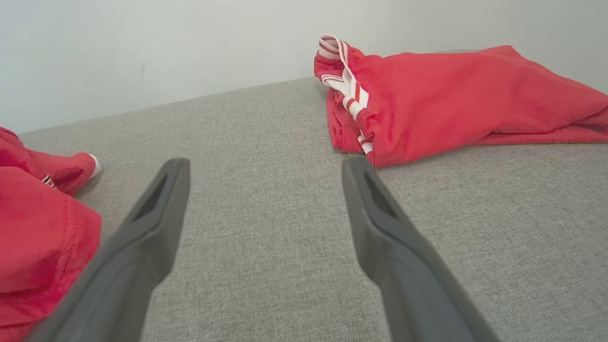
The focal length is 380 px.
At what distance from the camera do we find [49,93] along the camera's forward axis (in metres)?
0.560

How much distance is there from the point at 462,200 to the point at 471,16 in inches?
18.53

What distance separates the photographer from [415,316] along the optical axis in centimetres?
7.0

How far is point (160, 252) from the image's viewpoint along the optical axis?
0.279 ft

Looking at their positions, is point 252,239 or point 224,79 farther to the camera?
point 224,79

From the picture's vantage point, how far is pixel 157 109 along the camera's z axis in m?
0.421

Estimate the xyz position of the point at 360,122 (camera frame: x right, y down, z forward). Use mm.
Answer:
(40, -35, 273)

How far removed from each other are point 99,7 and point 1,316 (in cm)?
47.3

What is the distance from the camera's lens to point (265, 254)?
222 mm

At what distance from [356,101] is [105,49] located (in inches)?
17.35

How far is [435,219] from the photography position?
0.234 m

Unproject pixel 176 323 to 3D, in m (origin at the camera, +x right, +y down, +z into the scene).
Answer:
(-0.065, 0.078, 0.193)

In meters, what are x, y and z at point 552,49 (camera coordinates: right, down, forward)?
(0.415, -0.204, 0.650)

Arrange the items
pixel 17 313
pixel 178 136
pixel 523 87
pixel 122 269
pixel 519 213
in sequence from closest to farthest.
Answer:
pixel 122 269 < pixel 17 313 < pixel 519 213 < pixel 523 87 < pixel 178 136

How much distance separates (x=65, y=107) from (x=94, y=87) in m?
0.059

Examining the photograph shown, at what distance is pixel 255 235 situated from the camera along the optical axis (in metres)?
0.234

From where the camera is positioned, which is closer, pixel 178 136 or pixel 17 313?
pixel 17 313

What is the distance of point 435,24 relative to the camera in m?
0.598

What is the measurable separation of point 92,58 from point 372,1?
427 millimetres

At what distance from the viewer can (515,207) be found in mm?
237

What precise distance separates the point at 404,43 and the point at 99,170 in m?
0.488

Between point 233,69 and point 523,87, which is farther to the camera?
point 233,69

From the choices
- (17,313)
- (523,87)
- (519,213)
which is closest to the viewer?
(17,313)
